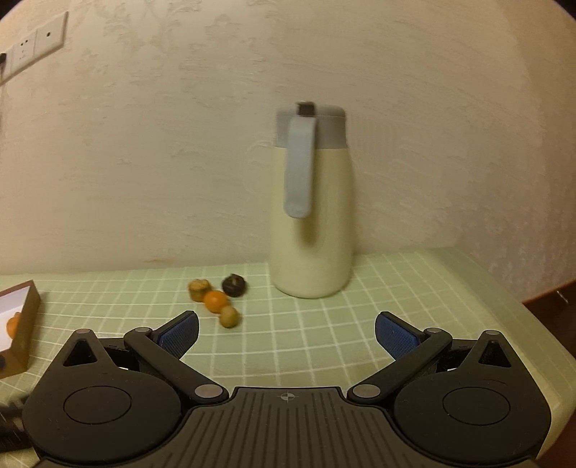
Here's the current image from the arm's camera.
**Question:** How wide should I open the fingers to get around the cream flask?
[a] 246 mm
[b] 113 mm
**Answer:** [b] 113 mm

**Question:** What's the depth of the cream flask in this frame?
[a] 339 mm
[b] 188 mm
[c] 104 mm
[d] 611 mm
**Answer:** [a] 339 mm

